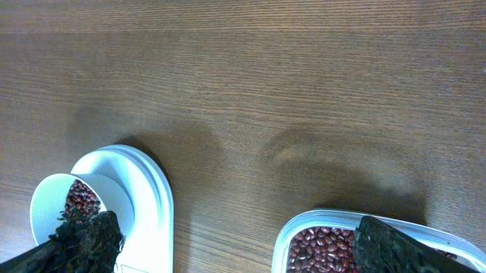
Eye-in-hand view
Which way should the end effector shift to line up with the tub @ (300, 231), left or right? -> Right.
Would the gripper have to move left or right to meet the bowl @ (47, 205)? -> Left.
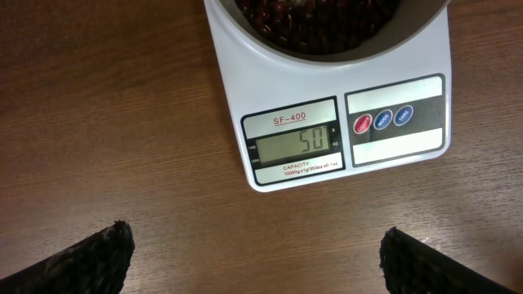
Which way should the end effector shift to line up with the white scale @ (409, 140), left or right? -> Right.
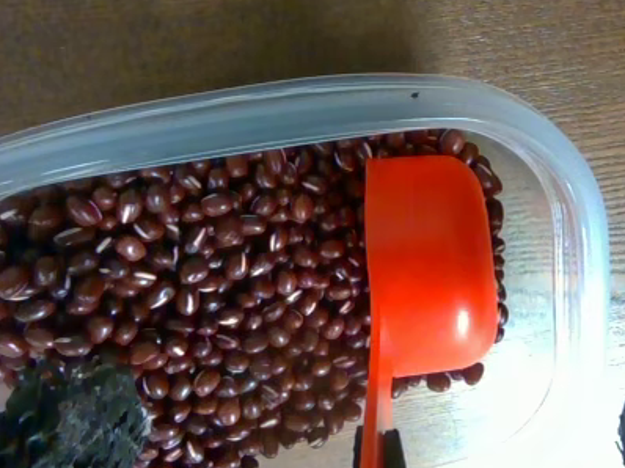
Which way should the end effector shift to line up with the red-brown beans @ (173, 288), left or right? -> Left.
